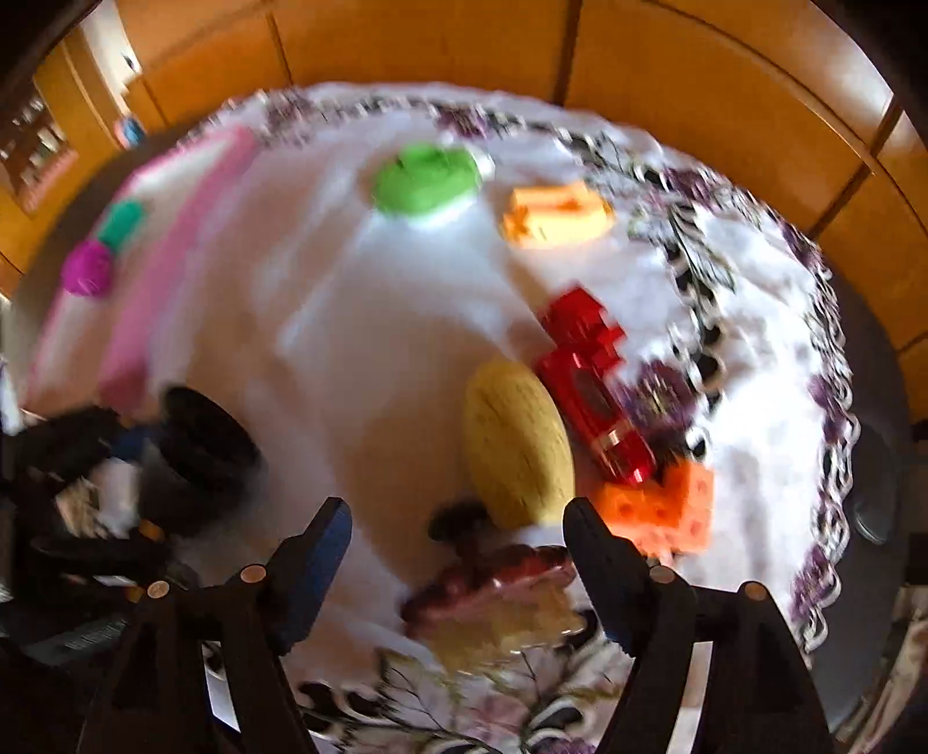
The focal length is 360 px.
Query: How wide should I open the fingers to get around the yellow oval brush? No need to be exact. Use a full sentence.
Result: A gripper closing on the yellow oval brush needs an opening of about 4 cm.
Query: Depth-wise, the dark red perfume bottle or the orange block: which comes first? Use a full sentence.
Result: Looking at the dark red perfume bottle and the orange block, the camera sits closer to the dark red perfume bottle.
